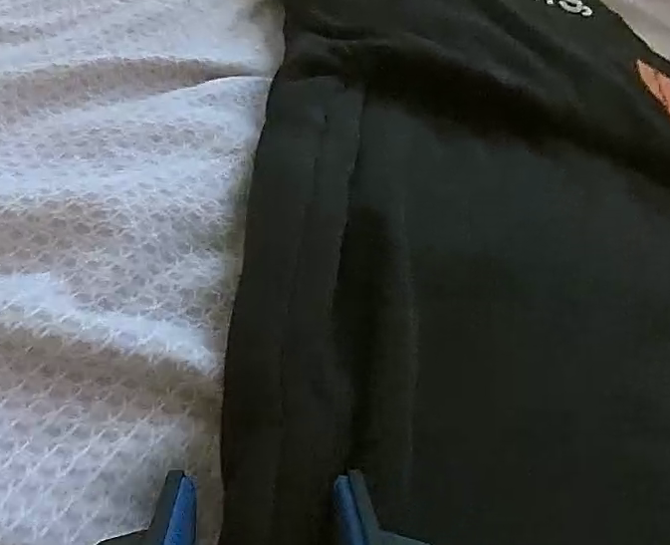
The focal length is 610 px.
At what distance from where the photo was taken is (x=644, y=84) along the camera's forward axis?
0.338m

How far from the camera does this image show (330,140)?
176 mm

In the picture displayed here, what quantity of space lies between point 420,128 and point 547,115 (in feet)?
0.229

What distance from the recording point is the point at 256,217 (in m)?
0.147

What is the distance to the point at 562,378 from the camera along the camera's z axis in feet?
0.513

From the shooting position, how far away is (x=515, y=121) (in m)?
0.237

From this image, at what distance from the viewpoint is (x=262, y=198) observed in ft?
0.496

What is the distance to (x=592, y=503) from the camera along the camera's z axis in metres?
0.137

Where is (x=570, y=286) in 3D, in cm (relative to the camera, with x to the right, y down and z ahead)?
(7.4, 0.3, 18.3)

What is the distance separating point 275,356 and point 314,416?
0.59 inches

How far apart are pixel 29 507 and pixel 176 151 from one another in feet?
0.356

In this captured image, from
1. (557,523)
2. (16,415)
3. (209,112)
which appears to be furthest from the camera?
(209,112)

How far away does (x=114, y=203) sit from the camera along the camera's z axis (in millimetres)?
146

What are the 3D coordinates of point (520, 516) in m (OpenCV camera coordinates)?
(0.044, 0.054, 0.129)

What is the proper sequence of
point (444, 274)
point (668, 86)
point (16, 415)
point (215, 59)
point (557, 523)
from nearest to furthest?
point (16, 415)
point (557, 523)
point (444, 274)
point (215, 59)
point (668, 86)

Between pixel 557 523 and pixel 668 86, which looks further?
pixel 668 86

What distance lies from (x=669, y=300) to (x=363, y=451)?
148 mm

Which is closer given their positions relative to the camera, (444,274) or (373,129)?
(444,274)

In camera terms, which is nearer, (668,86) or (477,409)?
(477,409)

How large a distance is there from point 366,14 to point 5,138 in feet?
0.491

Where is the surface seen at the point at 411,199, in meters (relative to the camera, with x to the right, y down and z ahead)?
(0.022, -0.021, 0.174)

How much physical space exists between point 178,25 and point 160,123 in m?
0.074

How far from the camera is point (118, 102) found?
0.577 feet
